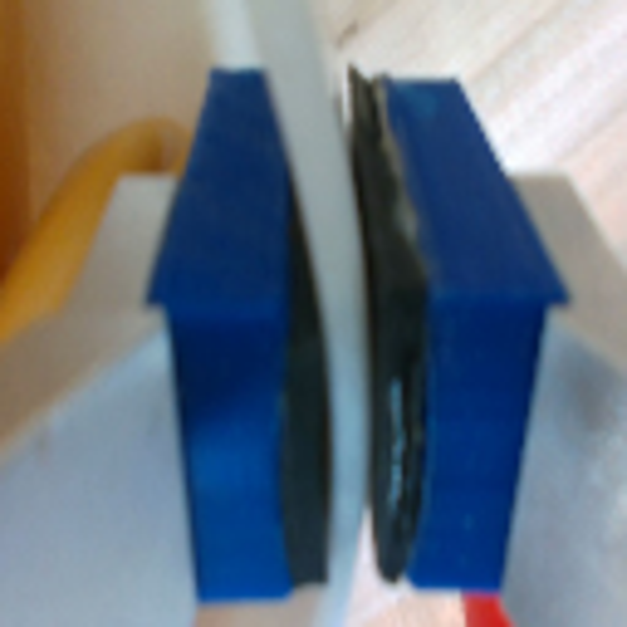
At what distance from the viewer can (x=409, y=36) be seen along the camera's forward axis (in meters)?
0.21

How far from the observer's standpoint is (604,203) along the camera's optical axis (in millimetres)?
226

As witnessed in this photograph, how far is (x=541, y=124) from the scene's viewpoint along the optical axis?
0.712 ft

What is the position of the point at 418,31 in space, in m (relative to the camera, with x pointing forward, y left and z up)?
(0.210, -0.036, 0.073)

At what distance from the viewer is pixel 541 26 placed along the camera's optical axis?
0.21 meters

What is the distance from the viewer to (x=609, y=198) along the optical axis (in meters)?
0.23

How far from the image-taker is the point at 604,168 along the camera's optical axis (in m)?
0.22

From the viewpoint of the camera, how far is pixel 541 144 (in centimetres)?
21.9

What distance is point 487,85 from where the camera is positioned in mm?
213

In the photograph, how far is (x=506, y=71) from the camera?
21.1 centimetres
